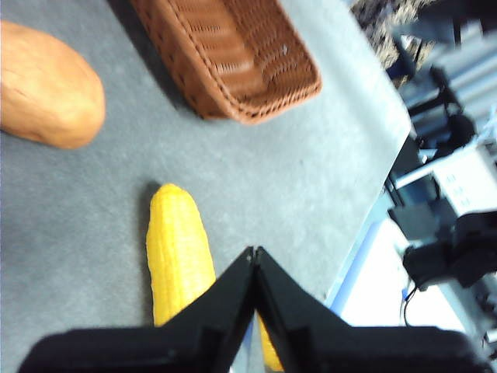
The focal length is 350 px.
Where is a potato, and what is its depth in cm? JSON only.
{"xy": [52, 91], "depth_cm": 19.4}
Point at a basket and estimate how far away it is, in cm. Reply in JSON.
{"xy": [238, 62], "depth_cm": 40.2}
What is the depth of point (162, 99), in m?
0.315
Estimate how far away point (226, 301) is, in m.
0.090
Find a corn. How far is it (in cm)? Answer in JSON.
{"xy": [180, 259], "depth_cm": 23.3}
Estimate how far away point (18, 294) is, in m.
0.194
